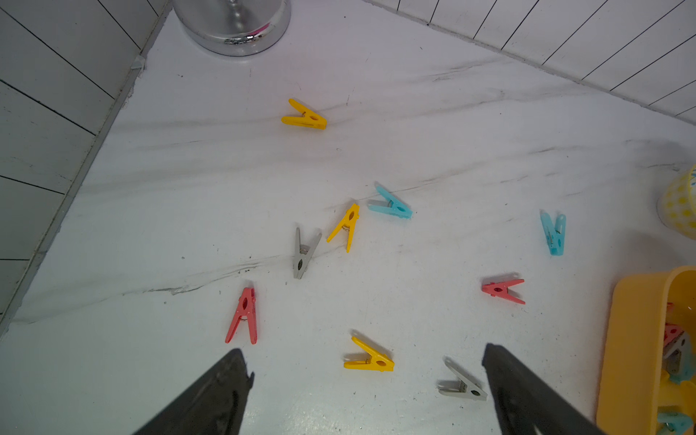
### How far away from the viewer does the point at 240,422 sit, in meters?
0.088 m

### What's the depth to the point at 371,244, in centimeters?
30.7 cm

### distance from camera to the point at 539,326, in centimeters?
31.7 cm

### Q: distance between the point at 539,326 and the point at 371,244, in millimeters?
241 mm

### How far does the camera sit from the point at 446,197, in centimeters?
33.2 cm

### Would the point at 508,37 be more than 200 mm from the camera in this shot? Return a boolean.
true

